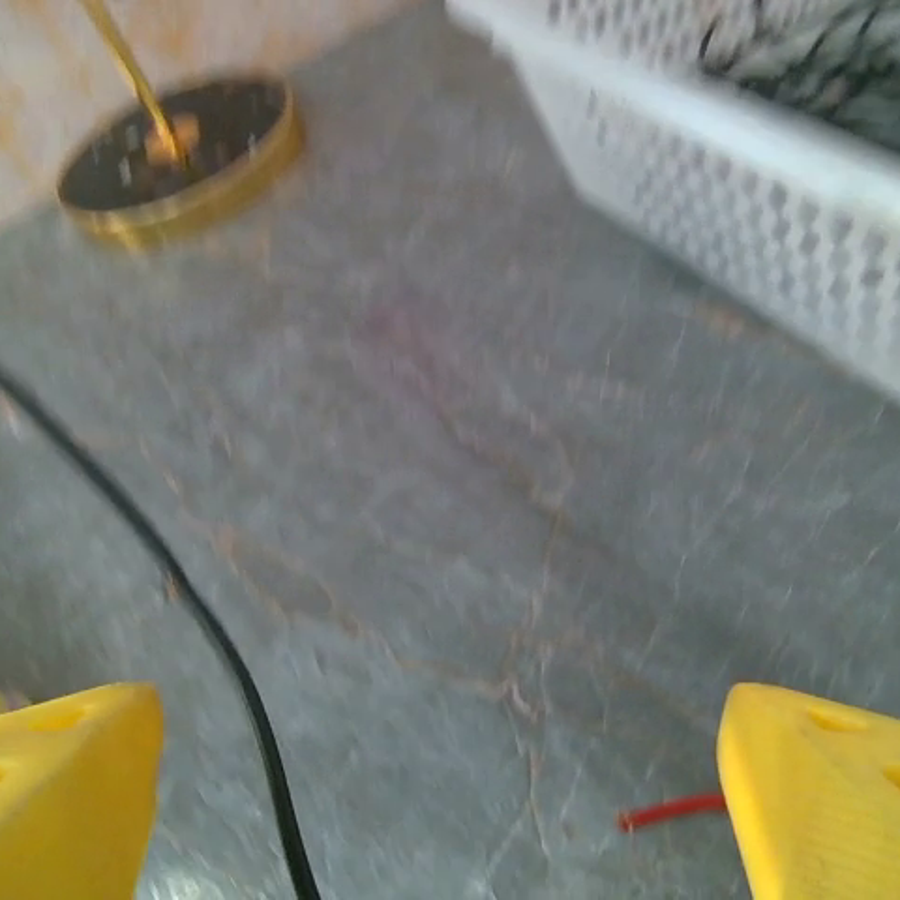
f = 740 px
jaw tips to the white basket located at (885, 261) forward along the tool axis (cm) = 12.0
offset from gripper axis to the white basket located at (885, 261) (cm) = right 11.4 and up 3.3
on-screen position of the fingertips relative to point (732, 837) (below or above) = above
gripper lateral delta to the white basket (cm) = right 11.4
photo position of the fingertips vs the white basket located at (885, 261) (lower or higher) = lower
